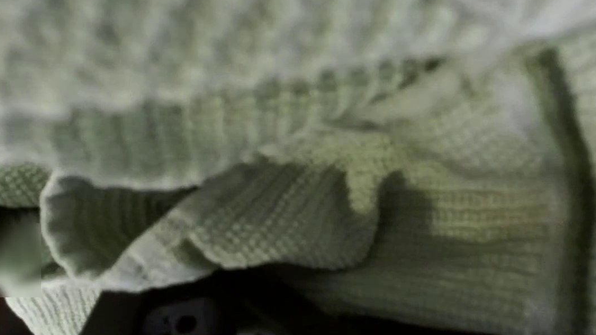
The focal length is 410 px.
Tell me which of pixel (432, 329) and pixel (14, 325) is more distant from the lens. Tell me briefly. Pixel (14, 325), it's more distant.
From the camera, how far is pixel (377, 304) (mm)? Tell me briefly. Looks like 83mm.
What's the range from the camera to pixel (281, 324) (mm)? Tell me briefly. Roughly 83mm from the viewpoint.
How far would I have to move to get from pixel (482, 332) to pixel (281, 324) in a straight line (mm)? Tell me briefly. approx 37mm
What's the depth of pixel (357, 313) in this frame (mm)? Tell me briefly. It's 82mm away.
